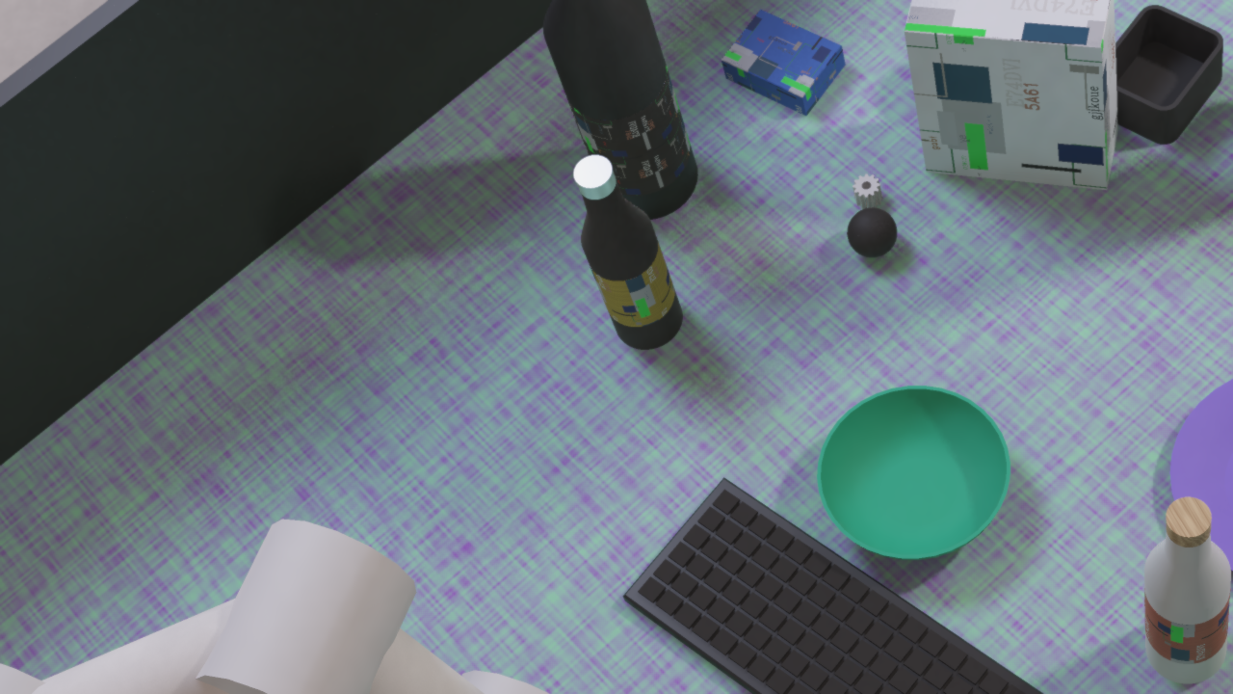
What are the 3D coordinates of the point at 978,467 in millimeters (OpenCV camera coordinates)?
(290, 97, 1858)

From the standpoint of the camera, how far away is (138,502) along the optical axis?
2.016 meters

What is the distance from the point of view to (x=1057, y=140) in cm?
192.7

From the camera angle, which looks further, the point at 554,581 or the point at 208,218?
the point at 208,218

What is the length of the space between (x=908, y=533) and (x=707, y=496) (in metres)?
0.167

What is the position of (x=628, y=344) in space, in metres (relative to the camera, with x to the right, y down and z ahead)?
(0.010, -0.002, 1.991)

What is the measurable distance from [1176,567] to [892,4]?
2.309 ft

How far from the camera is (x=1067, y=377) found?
1.894 m

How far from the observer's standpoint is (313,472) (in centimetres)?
199.5

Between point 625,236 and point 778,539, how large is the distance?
0.890 ft

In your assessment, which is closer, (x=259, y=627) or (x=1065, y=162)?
(x=259, y=627)

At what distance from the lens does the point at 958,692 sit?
1763mm

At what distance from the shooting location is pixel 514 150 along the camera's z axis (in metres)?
2.121

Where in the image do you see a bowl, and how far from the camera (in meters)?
(913, 472), 1.876 meters

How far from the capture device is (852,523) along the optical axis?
6.064 ft

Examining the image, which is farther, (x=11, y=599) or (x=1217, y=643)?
(x=11, y=599)

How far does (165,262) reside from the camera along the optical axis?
204.0 cm

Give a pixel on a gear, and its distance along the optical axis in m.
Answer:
[867,192], 1.996 m

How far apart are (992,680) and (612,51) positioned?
1.888ft
